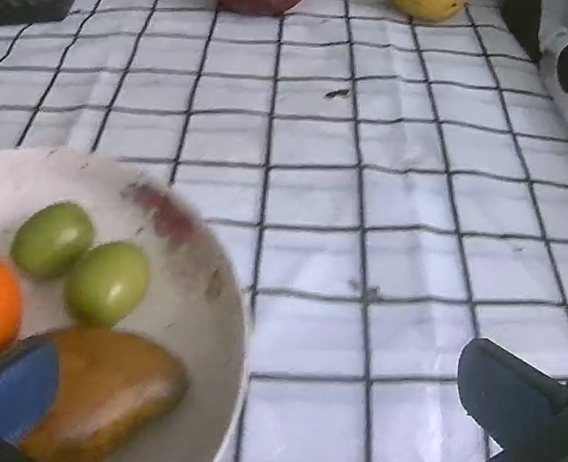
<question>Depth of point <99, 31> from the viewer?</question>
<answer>394 mm.</answer>
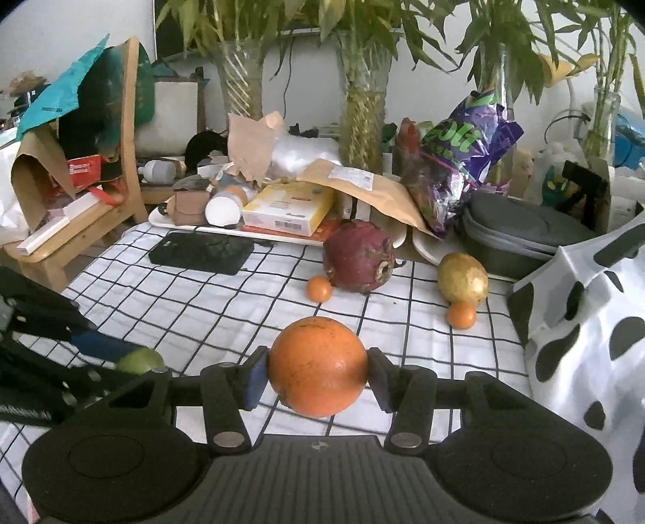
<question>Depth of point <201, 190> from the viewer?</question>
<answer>422 mm.</answer>
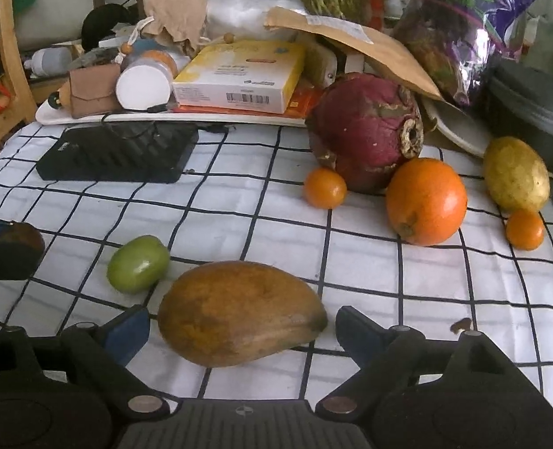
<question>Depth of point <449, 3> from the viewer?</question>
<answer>233 mm.</answer>
